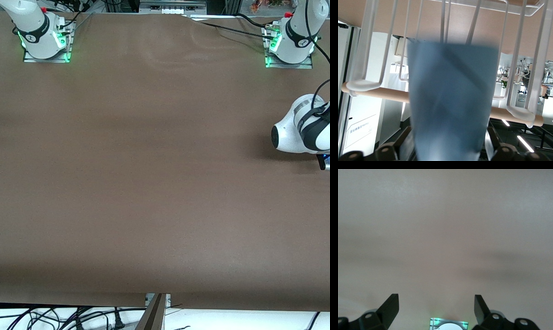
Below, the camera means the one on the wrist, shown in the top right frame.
Is the gripper lined up with the dowel near <382, 94> to within 50mm?
No
fingertips to the cup near <450, 101> under 30mm?
No
